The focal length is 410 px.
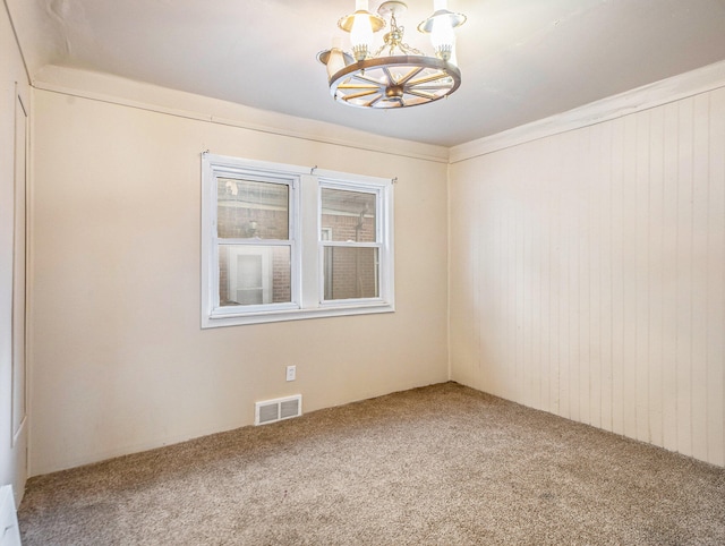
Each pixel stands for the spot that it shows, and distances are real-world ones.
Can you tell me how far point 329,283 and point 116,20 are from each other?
2.32 m

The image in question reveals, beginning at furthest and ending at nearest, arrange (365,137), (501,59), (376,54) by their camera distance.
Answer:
1. (365,137)
2. (501,59)
3. (376,54)

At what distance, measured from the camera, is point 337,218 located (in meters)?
3.73

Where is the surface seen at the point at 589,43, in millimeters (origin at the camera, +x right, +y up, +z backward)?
(1212, 1224, -2186)

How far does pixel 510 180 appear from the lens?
145 inches

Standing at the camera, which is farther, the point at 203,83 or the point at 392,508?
the point at 203,83

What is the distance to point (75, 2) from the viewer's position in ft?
6.09

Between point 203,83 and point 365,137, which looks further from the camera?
point 365,137

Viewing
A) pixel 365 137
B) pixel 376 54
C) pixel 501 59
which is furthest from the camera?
pixel 365 137

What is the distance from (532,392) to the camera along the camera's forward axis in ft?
11.6

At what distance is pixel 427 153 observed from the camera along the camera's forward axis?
13.5 feet

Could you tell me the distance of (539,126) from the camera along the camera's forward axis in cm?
338

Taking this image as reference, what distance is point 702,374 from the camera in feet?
8.32

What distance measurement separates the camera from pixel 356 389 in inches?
145

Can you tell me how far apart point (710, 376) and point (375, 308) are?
2409 mm

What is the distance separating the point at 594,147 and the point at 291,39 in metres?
2.31

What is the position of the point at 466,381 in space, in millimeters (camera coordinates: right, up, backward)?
(1045, -1090, -4129)

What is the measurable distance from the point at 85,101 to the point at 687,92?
148 inches

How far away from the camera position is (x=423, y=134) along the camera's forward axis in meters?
3.75

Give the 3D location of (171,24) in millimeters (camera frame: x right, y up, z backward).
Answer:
(-945, 1232, -2029)

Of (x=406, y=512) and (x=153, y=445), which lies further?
(x=153, y=445)

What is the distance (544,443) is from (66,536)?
9.10 ft

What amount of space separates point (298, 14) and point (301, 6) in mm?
65
